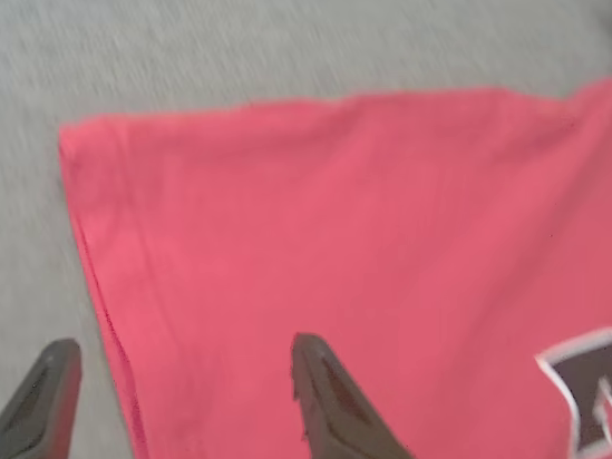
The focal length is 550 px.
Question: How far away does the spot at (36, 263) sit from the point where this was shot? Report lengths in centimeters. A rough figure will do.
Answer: Somewhere near 15 cm.

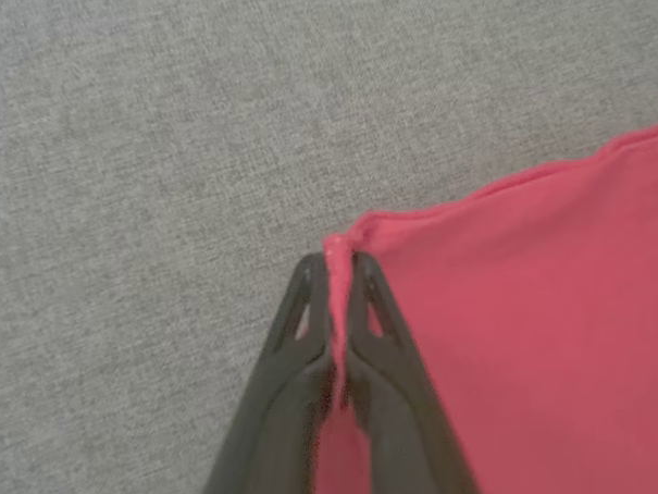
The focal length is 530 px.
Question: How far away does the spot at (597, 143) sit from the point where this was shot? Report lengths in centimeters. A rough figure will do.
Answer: Somewhere near 16 cm.

